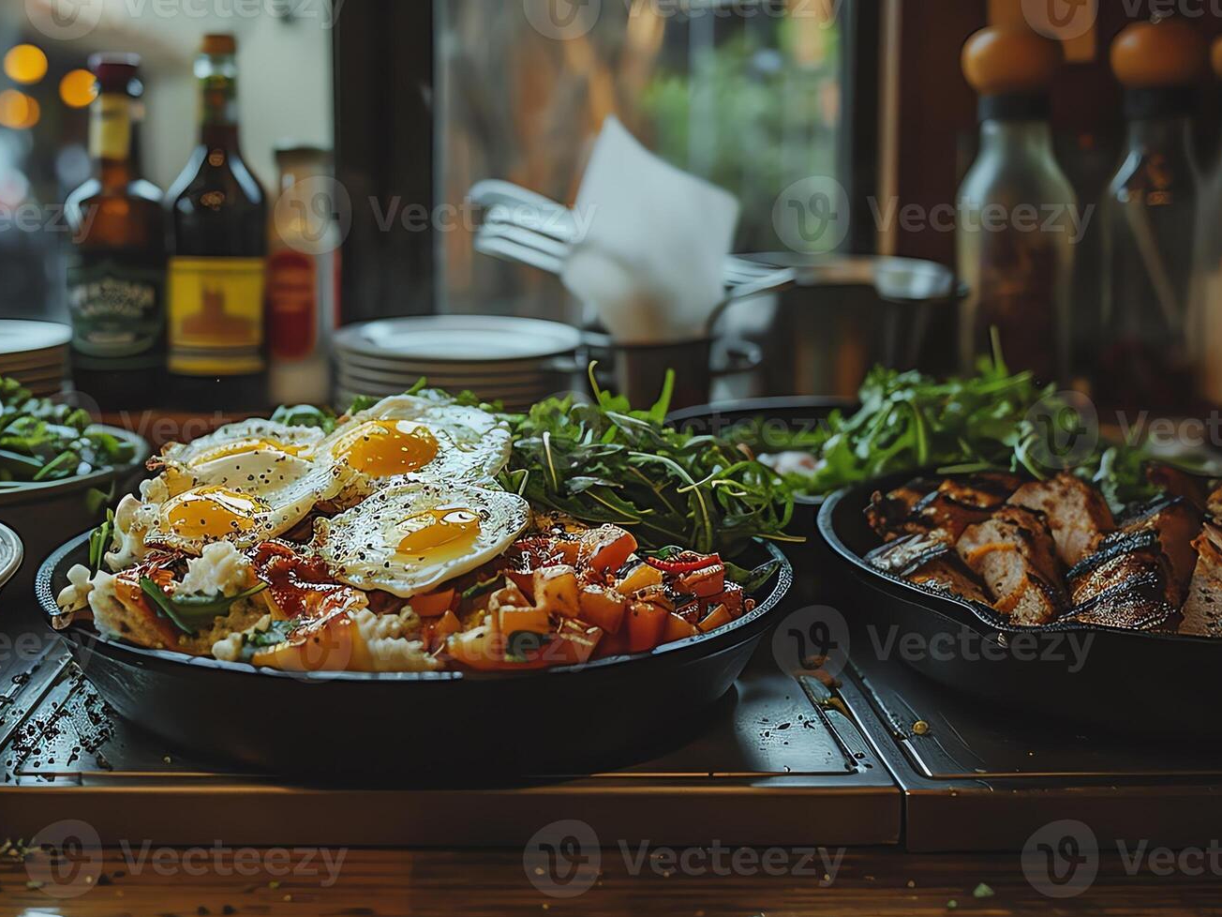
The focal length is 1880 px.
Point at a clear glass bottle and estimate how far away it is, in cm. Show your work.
Position in the image: (1150, 222)
Edge pixels: (1140, 402), (1160, 22)
Apparent size = sqrt((1160 - 1140)^2 + (402 - 22)^2) = 381 px
Real size ≈ 24.7 cm
Depth = focal length * real size / apparent size = 1880 * 24.7 / 381 = 121.9 cm
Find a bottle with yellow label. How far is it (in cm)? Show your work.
Position in the image: (216, 255)
Edge pixels: (216, 36), (216, 409)
Apparent size = 409 - 36 = 373 px
Real size ≈ 23.7 cm
Depth = focal length * real size / apparent size = 1880 * 23.7 / 373 = 119.5 cm
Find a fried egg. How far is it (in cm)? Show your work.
Position in the image: (419, 534)
Edge pixels: (309, 550), (529, 514)
Apparent size = sqrt((529 - 309)^2 + (550 - 514)^2) = 223 px
Real size ≈ 10.1 cm
Depth = focal length * real size / apparent size = 1880 * 10.1 / 223 = 85.1 cm
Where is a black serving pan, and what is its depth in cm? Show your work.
Position in the image: (416, 703)
Edge pixels: (95, 684), (718, 698)
Apparent size = sqrt((718 - 95)^2 + (698 - 684)^2) = 623 px
Real size ≈ 26.5 cm
Depth = focal length * real size / apparent size = 1880 * 26.5 / 623 = 80.0 cm
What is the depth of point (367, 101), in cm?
129.3
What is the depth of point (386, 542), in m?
0.85
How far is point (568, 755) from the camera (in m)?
0.81
